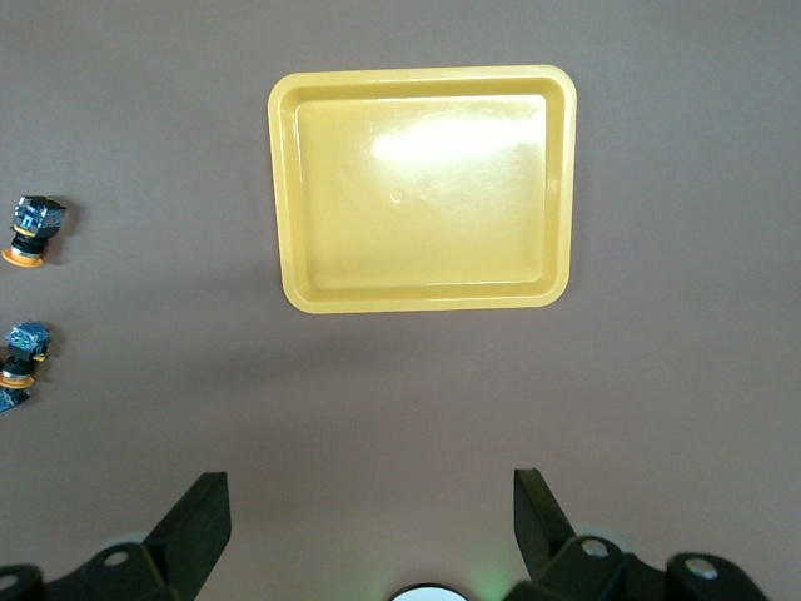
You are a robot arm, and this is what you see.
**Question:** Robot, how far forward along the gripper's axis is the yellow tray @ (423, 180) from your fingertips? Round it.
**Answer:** about 42cm

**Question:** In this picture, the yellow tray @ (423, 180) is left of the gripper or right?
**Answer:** right

